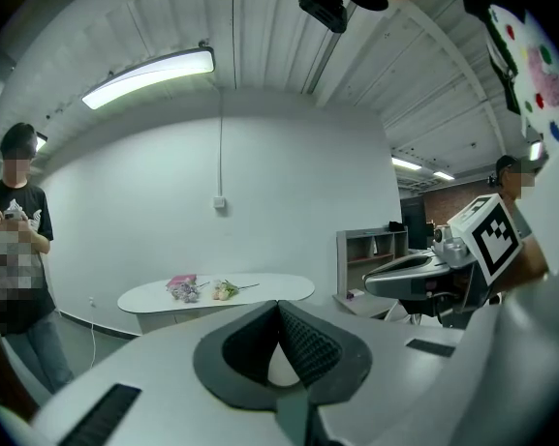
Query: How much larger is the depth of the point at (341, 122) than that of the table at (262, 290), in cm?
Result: 63 centimetres
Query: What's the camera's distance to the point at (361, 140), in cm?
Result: 139 centimetres
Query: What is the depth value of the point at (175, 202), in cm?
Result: 104 centimetres
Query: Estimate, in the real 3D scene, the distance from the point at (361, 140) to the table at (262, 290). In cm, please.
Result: 176 centimetres
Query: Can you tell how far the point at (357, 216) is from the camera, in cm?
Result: 129 centimetres
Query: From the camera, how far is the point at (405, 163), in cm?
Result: 209 centimetres
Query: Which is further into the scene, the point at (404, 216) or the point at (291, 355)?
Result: The point at (404, 216)
